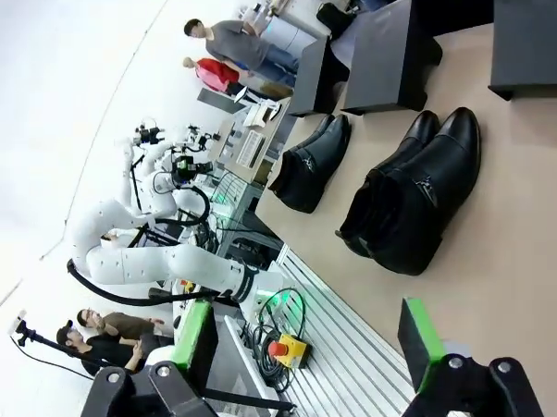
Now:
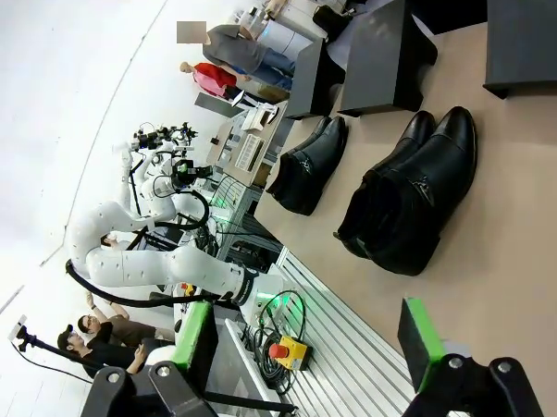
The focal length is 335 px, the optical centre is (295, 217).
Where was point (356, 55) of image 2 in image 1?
[361, 54]
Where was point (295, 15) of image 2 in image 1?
[299, 11]
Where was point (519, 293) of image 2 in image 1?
[520, 295]
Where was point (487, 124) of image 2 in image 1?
[491, 125]
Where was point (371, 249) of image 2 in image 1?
[373, 248]
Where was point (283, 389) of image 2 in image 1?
[282, 387]
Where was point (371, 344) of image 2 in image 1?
[371, 343]
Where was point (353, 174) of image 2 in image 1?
[356, 172]
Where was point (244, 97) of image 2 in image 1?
[247, 93]
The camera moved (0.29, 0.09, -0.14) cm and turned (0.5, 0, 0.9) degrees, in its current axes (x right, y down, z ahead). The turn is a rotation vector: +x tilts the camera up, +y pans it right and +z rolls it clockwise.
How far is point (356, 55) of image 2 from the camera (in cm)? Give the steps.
In image 1: (361, 54)
Lens distortion: too large to triangulate
Depth ~ 71.0 cm
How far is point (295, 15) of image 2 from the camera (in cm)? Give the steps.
In image 1: (299, 11)
Lens distortion: too large to triangulate
Depth ~ 291.8 cm
